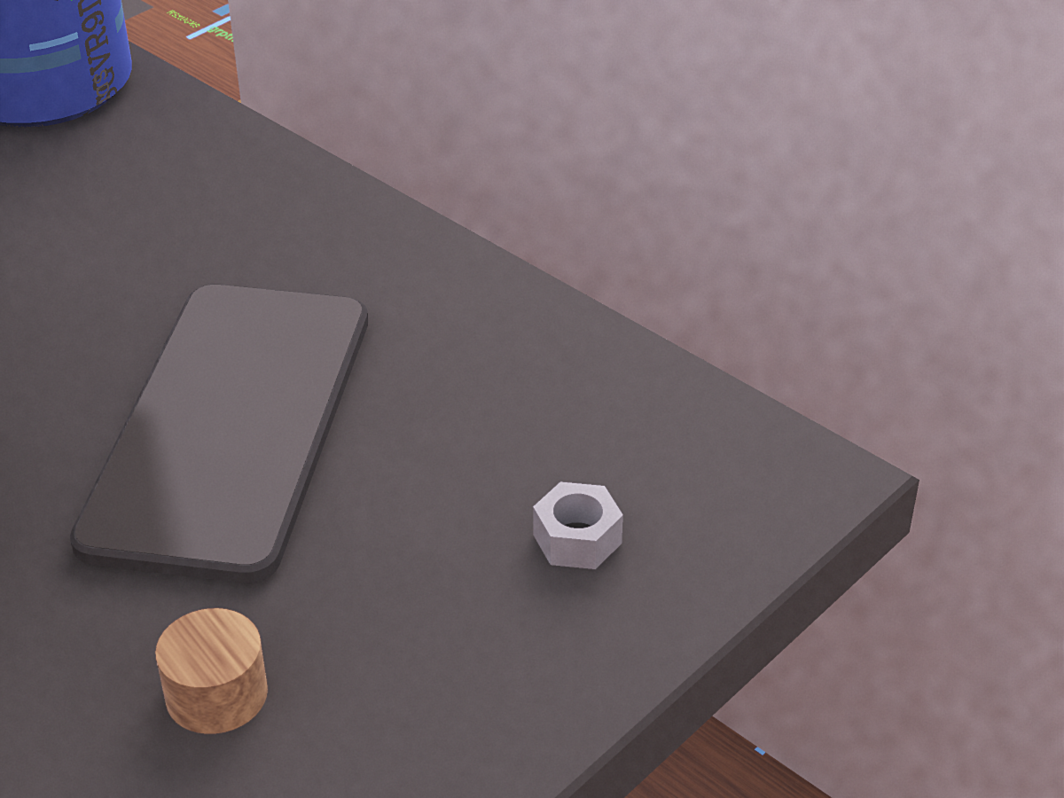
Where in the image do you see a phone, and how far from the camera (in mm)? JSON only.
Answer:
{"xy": [223, 435], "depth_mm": 623}

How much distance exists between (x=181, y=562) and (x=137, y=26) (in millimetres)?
1636

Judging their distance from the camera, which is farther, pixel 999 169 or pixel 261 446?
pixel 999 169

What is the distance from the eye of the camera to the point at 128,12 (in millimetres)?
2124

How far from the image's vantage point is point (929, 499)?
1.050 meters

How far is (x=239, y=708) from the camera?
533 mm

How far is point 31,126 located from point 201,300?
0.536ft

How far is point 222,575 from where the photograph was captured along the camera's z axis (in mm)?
579

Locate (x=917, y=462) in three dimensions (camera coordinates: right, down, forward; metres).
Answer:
(0.224, 0.037, 1.042)

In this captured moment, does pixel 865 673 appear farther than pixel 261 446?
Yes

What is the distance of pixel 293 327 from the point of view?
66.8 centimetres

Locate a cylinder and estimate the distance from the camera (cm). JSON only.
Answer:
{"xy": [212, 670], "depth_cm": 52.6}

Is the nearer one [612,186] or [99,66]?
[99,66]

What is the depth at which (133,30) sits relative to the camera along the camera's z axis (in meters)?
2.092

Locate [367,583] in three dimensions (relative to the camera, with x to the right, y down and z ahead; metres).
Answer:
(-0.053, 0.060, 0.581)

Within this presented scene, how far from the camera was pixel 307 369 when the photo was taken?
2.133 ft

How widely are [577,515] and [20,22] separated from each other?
336mm

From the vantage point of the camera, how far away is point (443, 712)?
0.542 metres

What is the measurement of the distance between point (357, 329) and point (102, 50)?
208 mm
